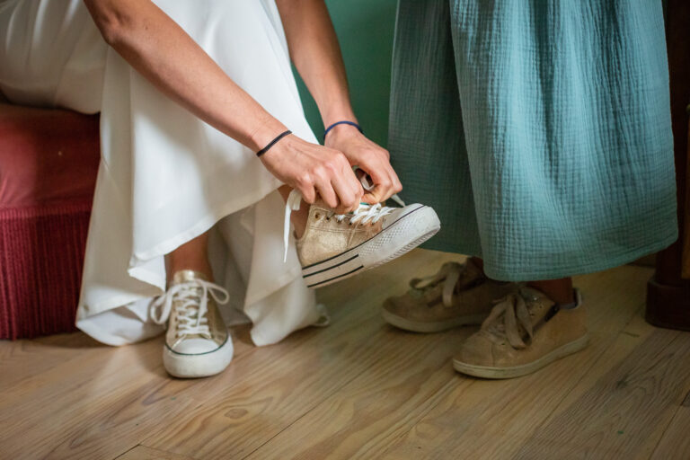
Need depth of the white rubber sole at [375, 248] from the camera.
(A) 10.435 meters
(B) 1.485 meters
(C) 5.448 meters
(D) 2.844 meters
(B)
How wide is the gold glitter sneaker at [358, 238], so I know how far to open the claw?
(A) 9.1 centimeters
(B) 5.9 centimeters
(A)
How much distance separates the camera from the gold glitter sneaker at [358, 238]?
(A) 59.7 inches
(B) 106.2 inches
(A)
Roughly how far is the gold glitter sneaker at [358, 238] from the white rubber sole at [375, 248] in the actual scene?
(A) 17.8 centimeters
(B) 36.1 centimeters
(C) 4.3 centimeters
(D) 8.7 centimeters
(C)
